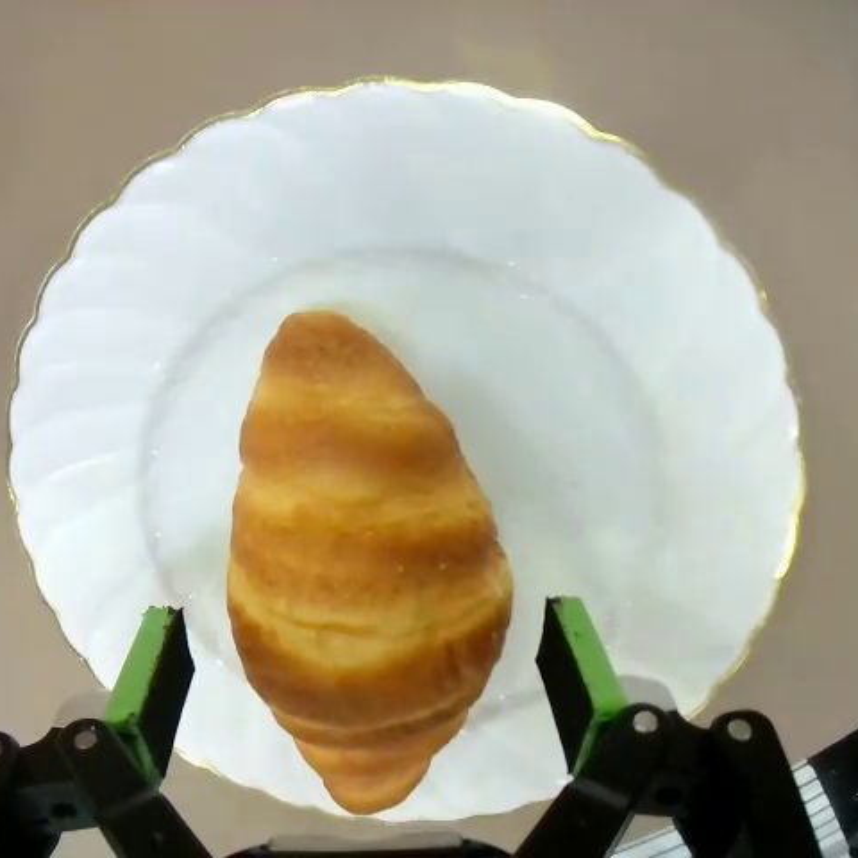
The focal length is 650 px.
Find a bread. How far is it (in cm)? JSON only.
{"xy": [372, 585], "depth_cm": 13.1}
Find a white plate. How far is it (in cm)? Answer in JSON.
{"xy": [562, 302], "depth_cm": 13.9}
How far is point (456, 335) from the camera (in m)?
0.147
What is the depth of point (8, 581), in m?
0.208
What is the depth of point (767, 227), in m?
0.133
